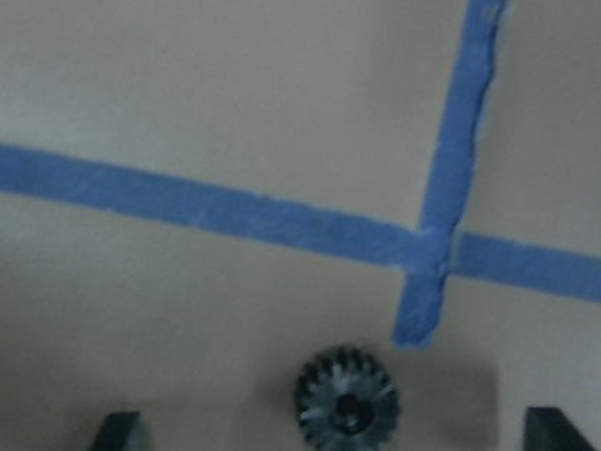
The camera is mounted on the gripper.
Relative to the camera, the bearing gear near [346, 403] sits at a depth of 14.9 cm.
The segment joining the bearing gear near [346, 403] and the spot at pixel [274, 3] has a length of 8.9 cm.
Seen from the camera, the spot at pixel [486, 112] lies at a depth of 14.7 cm.
